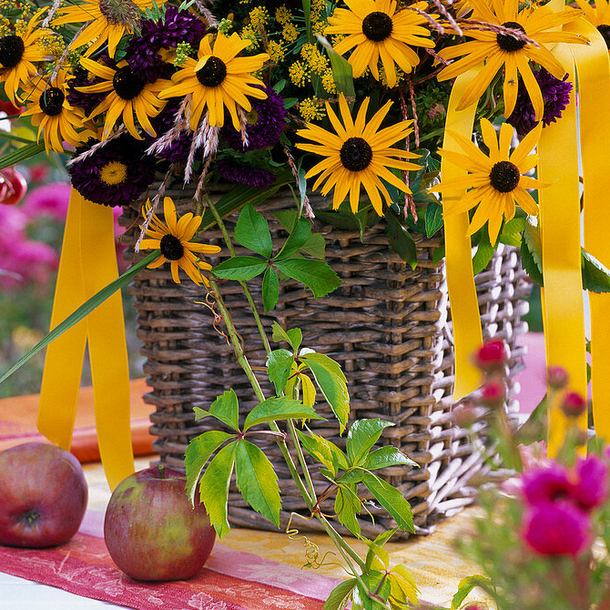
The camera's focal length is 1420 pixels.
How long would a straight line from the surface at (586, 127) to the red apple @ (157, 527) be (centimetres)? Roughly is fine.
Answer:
approximately 39 cm
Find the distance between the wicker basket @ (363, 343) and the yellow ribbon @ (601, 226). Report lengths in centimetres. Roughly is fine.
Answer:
approximately 18 cm
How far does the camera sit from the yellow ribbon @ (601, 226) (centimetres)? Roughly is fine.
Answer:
approximately 97 cm
